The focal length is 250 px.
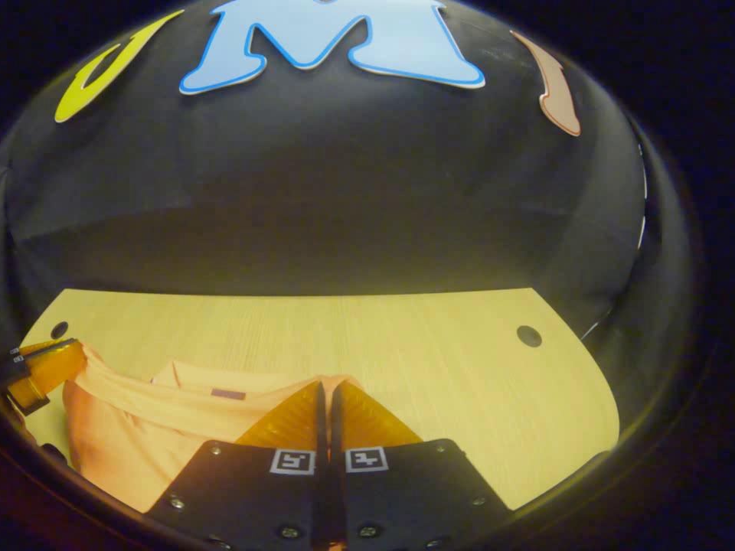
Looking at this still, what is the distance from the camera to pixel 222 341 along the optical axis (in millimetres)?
261

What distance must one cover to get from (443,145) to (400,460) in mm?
316

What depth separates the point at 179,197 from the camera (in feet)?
0.71

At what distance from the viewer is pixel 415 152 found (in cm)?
24.8

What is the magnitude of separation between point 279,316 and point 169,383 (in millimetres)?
183

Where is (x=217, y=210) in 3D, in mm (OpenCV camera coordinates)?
(-176, -91, 244)

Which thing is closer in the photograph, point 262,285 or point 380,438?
point 380,438

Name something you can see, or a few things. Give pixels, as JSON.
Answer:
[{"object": "shirt", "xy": [134, 436]}]

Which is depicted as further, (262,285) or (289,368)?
(262,285)

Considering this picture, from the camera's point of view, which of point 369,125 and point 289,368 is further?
point 289,368

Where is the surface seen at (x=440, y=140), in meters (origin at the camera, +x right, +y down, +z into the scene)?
(0.094, -0.179, 0.241)

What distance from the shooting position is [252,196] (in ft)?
0.81

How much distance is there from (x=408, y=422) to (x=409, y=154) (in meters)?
0.32

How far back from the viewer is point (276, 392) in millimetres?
210

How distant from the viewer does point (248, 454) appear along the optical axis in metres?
0.05

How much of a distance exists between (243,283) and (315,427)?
293 millimetres

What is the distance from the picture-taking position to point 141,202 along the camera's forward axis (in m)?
0.20

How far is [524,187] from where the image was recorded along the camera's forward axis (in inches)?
11.80
